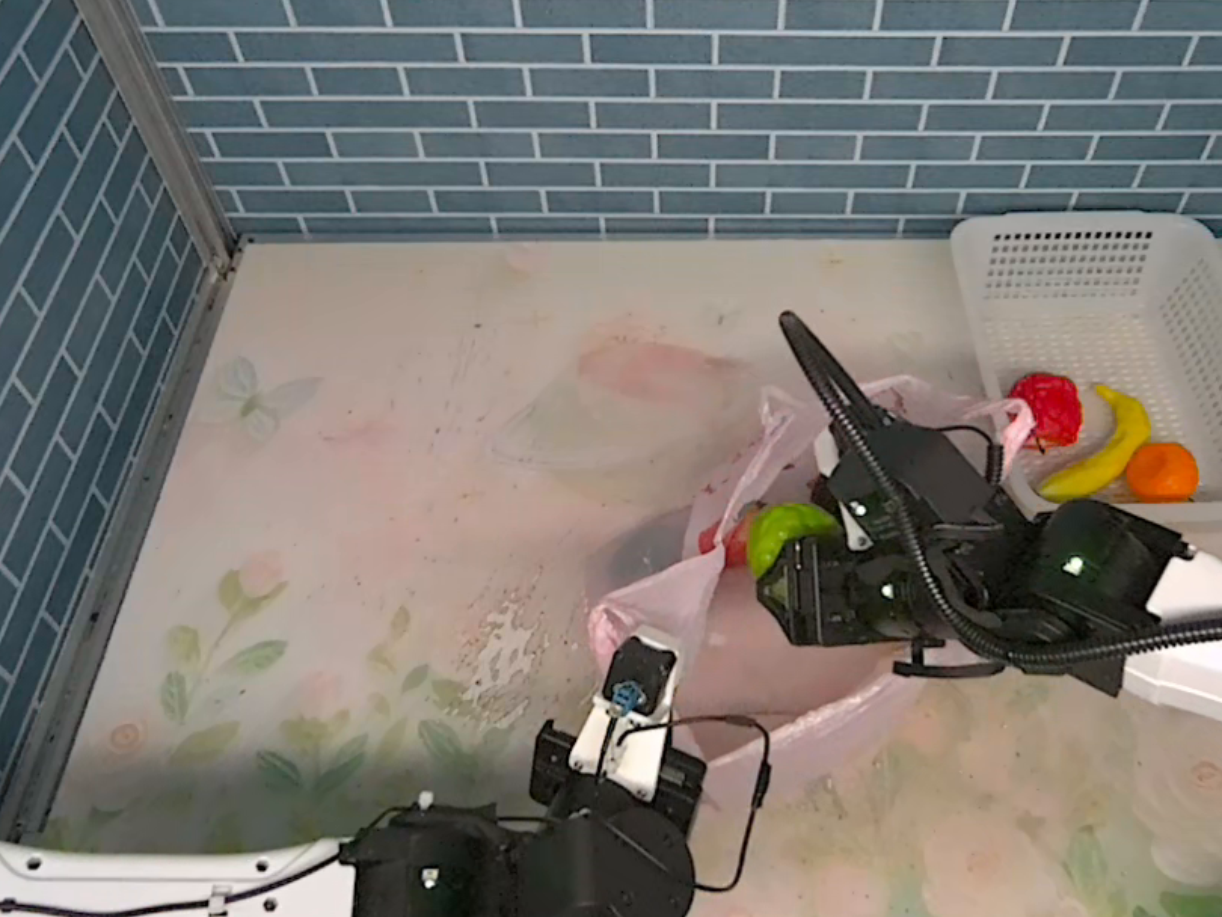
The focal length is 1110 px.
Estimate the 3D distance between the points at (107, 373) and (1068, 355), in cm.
95.4
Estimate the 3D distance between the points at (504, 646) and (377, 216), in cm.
55.4
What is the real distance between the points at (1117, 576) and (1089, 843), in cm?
41.8
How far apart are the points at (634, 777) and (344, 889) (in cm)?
17.1
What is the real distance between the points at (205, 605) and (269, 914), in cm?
51.6
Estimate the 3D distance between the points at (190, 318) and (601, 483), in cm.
53.3
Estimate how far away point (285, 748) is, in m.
0.880
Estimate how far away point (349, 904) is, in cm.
52.0
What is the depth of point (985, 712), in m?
0.902
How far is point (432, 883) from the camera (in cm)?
54.1
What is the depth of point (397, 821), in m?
0.572
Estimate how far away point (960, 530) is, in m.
0.566
